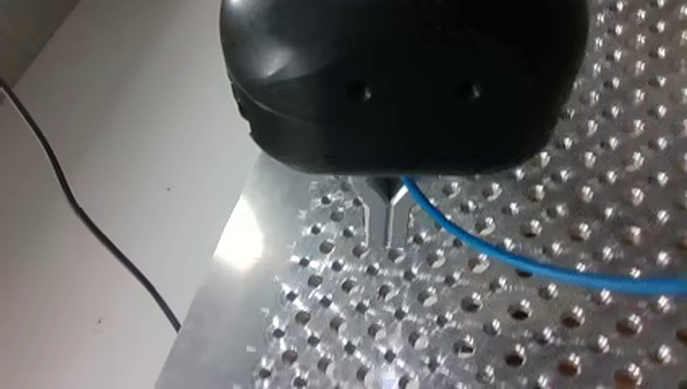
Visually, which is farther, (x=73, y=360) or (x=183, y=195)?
(x=183, y=195)

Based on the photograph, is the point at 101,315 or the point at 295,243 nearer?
the point at 295,243

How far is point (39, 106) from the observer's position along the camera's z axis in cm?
193.2

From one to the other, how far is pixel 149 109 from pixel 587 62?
1627mm

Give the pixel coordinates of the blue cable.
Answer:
(525, 268)

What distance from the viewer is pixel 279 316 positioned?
0.25 meters

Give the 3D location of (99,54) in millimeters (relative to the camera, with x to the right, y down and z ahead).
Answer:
(-994, -620, 1970)

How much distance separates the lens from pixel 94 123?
1.72m

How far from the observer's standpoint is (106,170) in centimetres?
156.3

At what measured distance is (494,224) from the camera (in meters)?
0.23

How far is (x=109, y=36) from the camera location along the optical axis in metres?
2.02

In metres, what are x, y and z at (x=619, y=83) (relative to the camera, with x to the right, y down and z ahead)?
(0.136, -0.063, 0.248)

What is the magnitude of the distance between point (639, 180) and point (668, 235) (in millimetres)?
29

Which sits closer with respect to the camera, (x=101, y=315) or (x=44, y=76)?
(x=101, y=315)

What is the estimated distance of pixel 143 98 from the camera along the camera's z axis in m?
1.71

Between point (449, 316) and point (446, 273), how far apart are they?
2.1 centimetres

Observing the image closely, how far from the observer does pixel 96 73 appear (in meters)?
1.91

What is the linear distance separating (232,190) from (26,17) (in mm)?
1476
